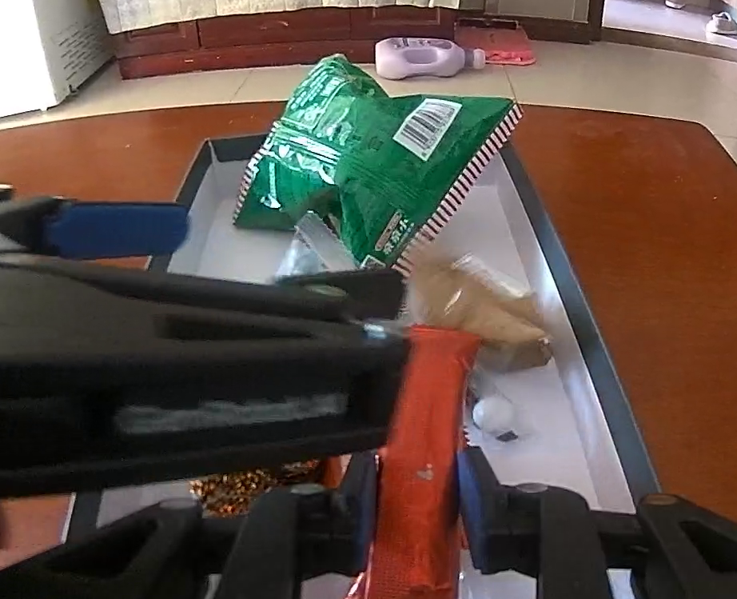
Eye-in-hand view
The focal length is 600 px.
<question>Give the range difference of pixel (131, 168) relative to pixel (567, 265). Give it in cm. Answer in JSON.</question>
<answer>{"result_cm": 17.6}</answer>
<question>Tell me the distance from the camera to pixel (140, 325). Give it in cm. Answer in JSON.</question>
<answer>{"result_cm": 8.9}</answer>
<question>From this vantage point, how far off is pixel (676, 463) in cm? Answer in JSON.</question>
<answer>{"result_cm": 20.0}</answer>
<question>which one closer to camera, pixel (563, 346) or pixel (253, 264)? Answer in JSON.</question>
<answer>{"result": "pixel (563, 346)"}</answer>
<question>Let me know the depth of pixel (68, 437). Give it in cm. Answer in JSON.</question>
<answer>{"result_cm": 8.0}</answer>
